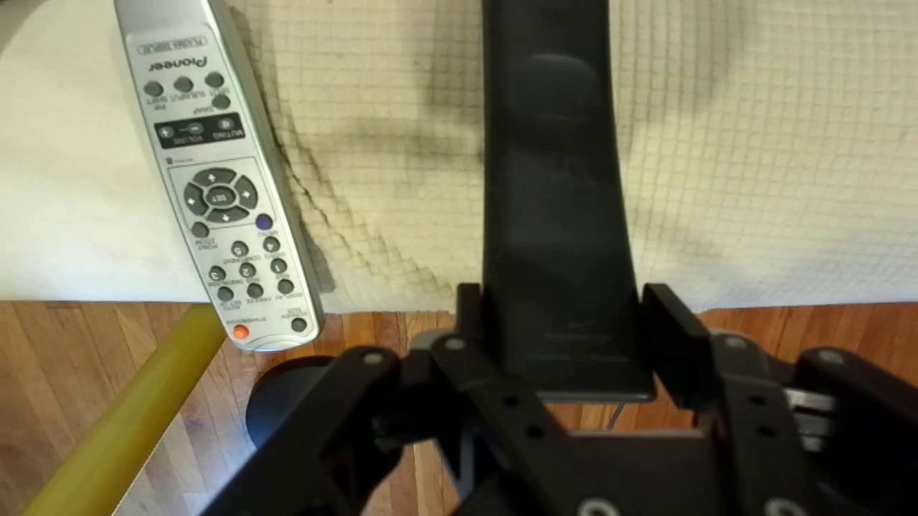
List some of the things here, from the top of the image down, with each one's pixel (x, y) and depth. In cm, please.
- silver remote control: [215, 150]; 21.3 cm
- black round object: [277, 391]; 110.3 cm
- yellow pole: [95, 479]; 46.2 cm

